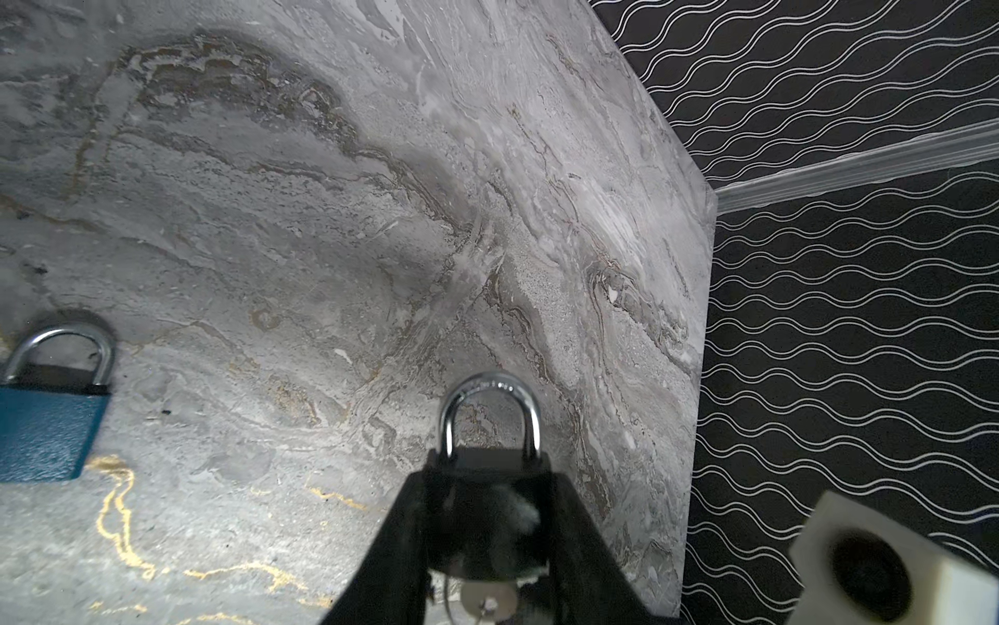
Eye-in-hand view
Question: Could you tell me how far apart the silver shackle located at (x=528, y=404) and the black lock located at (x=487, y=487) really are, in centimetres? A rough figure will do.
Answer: 2 cm

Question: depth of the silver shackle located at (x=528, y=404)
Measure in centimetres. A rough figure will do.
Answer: 9 cm

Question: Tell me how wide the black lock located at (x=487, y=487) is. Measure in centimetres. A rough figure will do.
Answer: 3 cm

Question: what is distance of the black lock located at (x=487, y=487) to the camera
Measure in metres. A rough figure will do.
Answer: 0.08 m

